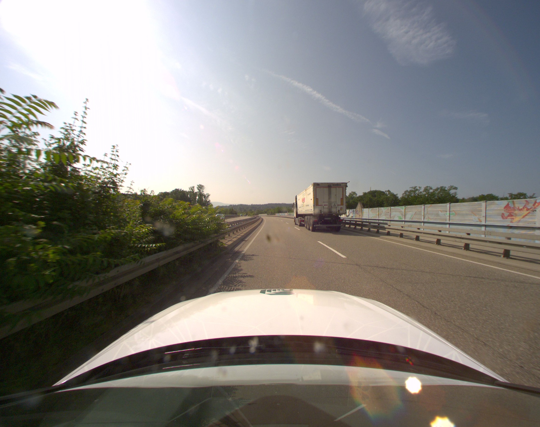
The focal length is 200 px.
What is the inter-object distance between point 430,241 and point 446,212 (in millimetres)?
3599

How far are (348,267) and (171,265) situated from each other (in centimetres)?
453

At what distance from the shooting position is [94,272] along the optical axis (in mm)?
2568

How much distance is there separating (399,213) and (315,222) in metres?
7.45

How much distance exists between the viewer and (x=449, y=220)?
39.1 feet

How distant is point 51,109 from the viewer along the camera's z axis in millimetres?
1801

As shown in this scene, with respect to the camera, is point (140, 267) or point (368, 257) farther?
point (368, 257)

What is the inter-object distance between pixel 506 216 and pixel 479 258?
184 inches

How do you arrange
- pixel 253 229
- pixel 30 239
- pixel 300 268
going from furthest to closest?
1. pixel 253 229
2. pixel 300 268
3. pixel 30 239

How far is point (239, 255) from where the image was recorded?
7446 mm

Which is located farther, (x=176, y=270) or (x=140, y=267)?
(x=176, y=270)

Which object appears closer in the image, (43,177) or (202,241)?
(43,177)

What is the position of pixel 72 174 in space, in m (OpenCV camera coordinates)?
(-2.67, -0.49, 2.68)

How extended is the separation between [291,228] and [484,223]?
1357 cm

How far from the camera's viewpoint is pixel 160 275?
445 centimetres

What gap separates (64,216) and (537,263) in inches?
415

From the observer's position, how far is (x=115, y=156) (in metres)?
3.20

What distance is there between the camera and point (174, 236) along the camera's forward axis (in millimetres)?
4511

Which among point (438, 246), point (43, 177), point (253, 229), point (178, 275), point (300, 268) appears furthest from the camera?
point (253, 229)

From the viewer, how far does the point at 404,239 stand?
1099 cm

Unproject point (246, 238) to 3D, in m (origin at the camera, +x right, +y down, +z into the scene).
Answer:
(-1.68, 1.60, 12.65)

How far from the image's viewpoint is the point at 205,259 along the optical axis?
606cm

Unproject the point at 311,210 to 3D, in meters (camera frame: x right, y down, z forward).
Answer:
(3.04, -0.17, 16.19)
